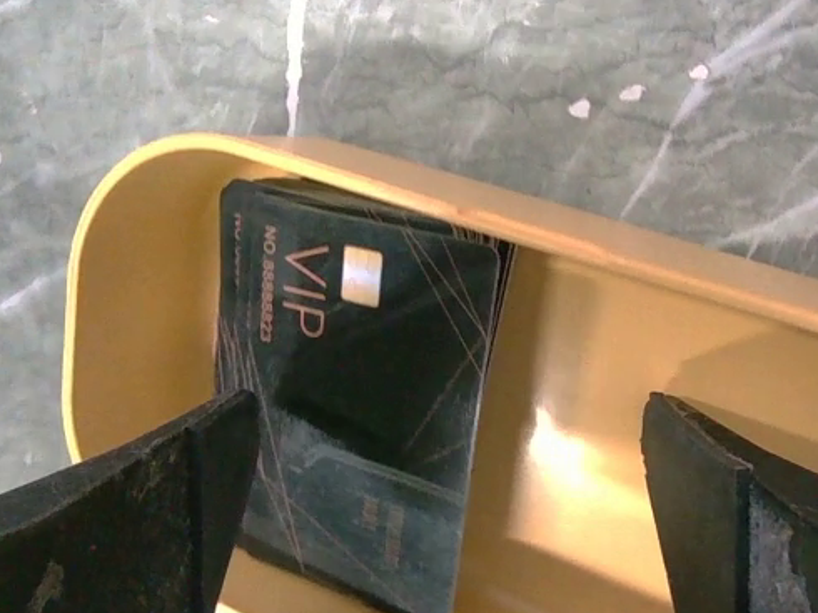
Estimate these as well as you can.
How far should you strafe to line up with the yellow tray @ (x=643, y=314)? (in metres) Approximately 0.041 metres right.
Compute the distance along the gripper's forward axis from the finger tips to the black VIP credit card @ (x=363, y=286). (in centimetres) Around 1.6 centimetres forward.
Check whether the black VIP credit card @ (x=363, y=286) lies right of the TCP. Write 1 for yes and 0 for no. 0
